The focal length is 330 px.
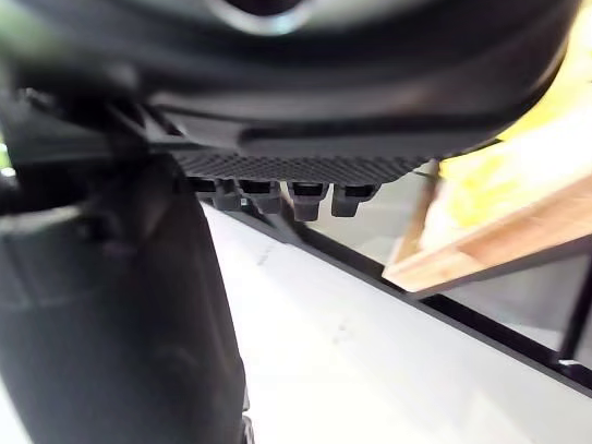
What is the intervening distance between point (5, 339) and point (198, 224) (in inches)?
1.67

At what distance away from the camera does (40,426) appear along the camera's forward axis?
2.80 inches

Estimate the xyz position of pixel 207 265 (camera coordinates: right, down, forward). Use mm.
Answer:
(-22, 11, 86)

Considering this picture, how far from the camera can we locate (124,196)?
6.5cm

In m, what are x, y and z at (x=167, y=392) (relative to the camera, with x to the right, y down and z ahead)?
(-0.029, 0.039, 0.076)

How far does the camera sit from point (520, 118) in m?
0.059

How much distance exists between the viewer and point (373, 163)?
7.2cm

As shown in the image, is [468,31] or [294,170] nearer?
[468,31]

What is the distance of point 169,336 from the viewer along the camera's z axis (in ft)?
0.250

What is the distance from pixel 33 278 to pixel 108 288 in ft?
0.039

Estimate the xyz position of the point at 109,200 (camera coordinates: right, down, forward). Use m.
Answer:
(-0.034, -0.004, 0.063)

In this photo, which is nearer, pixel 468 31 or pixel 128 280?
pixel 468 31

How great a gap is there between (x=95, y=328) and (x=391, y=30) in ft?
0.242

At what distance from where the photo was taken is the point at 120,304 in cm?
6.8

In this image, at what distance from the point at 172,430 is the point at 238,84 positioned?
0.256ft

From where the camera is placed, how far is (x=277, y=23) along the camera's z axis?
0.046 meters

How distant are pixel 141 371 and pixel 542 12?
0.309 feet

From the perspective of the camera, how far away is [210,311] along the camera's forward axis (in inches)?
3.42

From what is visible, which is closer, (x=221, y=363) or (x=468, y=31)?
(x=468, y=31)

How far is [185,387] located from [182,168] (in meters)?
0.052

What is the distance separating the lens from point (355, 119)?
2.22 inches
